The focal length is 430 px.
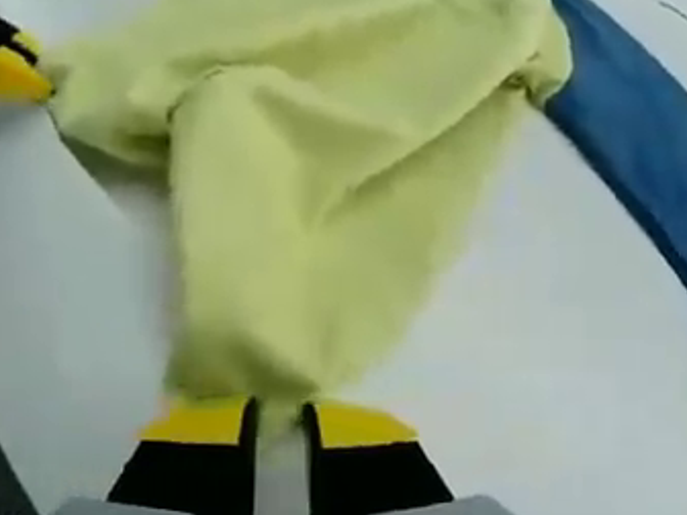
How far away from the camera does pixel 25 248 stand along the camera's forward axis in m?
0.156

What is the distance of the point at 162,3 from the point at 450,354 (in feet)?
1.027

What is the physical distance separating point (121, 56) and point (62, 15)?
0.155m

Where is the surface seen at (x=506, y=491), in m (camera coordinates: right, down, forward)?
(0.050, 0.070, 0.109)

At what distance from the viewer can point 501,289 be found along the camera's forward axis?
0.145 meters

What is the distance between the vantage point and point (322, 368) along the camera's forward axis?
0.129 meters

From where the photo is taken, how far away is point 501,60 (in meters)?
0.192

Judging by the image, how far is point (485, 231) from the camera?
15.8 cm

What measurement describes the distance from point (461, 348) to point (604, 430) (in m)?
0.060

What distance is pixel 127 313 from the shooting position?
0.464 feet

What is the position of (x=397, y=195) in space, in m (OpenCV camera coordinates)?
(0.021, -0.024, 0.165)

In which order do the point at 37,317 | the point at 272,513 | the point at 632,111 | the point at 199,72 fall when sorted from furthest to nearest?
the point at 632,111 > the point at 199,72 > the point at 37,317 > the point at 272,513

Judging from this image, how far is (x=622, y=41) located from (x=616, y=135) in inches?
4.77

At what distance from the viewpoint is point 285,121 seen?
0.514 ft

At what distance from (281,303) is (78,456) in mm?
87

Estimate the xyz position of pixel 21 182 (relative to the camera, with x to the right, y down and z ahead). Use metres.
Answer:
(-0.166, -0.035, 0.177)

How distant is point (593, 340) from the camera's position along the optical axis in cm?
13.3

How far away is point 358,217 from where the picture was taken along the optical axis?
0.527 feet

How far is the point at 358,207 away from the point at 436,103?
2.64 inches

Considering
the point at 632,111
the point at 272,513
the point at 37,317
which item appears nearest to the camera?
the point at 272,513

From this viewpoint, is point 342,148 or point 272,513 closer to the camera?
point 272,513

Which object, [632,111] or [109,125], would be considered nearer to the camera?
[109,125]

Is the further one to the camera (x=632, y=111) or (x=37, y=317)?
(x=632, y=111)
